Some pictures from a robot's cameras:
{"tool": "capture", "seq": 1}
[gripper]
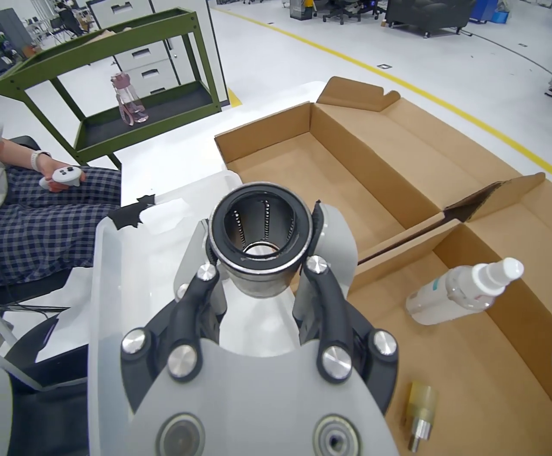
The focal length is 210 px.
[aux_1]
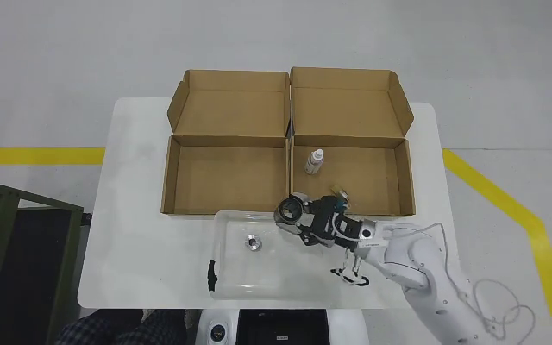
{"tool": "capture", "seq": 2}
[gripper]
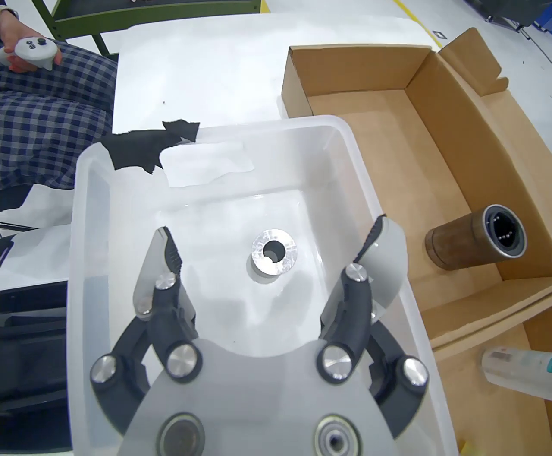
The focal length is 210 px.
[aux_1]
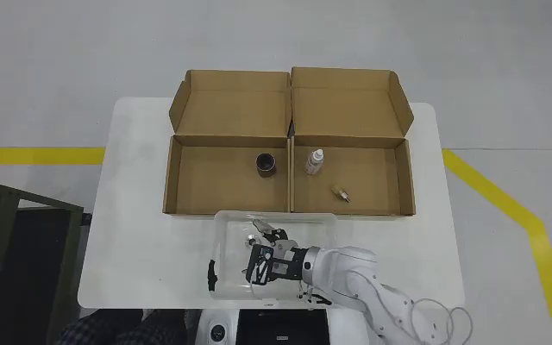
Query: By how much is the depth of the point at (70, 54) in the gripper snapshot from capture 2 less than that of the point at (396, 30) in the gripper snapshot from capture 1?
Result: 232.0cm
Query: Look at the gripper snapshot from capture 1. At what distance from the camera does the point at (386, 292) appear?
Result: approx. 25.5cm
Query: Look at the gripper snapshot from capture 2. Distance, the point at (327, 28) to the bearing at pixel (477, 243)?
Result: approx. 42.7cm
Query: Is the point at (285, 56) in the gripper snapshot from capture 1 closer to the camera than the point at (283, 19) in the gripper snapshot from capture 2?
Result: no
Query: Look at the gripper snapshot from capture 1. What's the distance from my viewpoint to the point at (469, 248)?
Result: approx. 22.3cm
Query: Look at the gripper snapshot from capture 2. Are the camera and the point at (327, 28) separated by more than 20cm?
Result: yes
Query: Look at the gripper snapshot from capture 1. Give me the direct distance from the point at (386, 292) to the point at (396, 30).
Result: approx. 407.6cm
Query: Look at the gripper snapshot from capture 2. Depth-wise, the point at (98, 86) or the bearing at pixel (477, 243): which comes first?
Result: the bearing at pixel (477, 243)
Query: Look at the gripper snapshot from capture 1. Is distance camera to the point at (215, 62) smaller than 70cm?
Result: no
